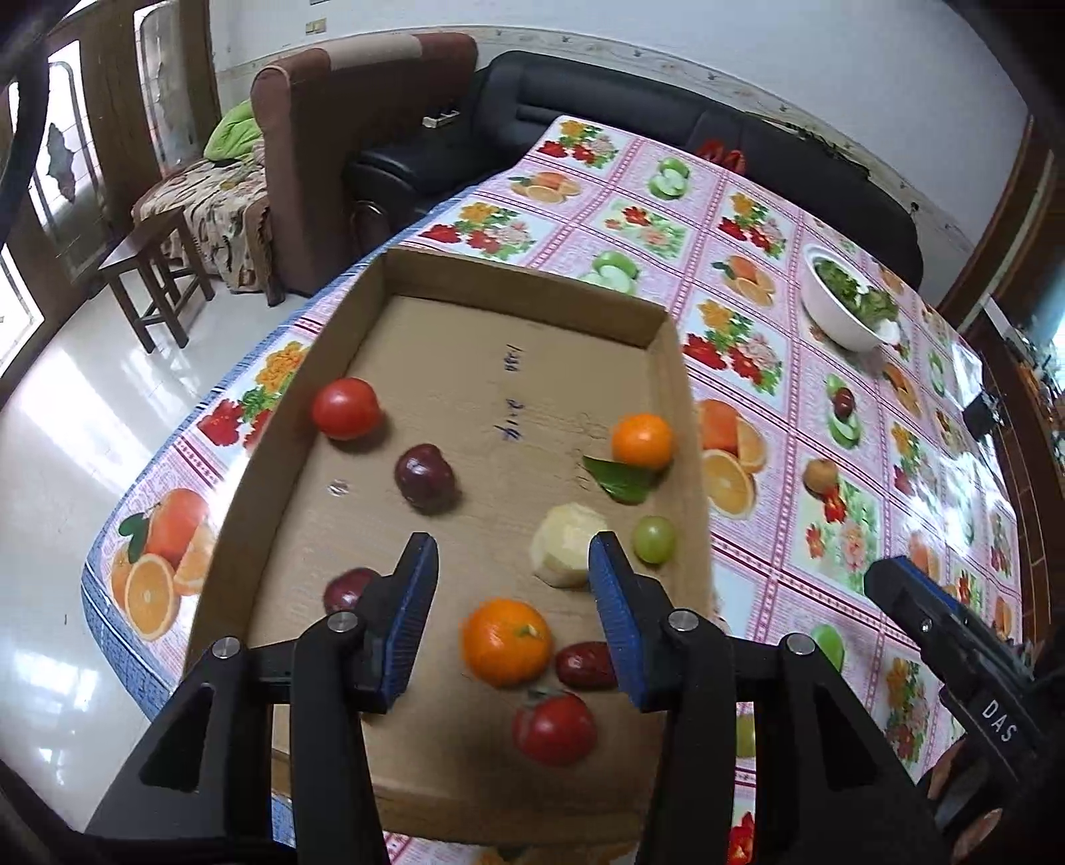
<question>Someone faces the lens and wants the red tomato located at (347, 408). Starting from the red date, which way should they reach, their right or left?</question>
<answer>right</answer>
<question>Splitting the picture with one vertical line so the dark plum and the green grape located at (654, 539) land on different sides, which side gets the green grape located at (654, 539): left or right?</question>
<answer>right</answer>
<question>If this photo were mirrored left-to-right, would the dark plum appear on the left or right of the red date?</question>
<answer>right</answer>
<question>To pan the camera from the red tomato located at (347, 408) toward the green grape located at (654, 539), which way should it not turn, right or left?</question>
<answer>left</answer>
